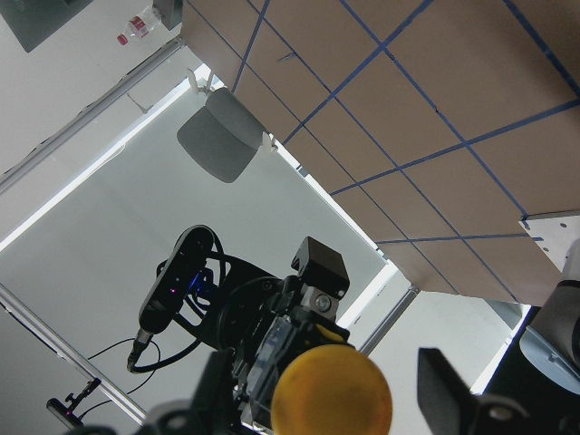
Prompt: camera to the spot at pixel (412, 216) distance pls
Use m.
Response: It's about 1.156 m away.

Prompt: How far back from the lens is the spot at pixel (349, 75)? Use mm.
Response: About 884 mm.

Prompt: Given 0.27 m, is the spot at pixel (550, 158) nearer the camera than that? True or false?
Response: False.

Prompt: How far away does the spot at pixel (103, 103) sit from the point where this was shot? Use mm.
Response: I'd say 1257 mm.

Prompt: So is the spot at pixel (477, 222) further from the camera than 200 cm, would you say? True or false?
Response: False.

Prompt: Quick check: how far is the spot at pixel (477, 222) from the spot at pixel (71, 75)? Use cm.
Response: Around 224.7 cm, point to point.

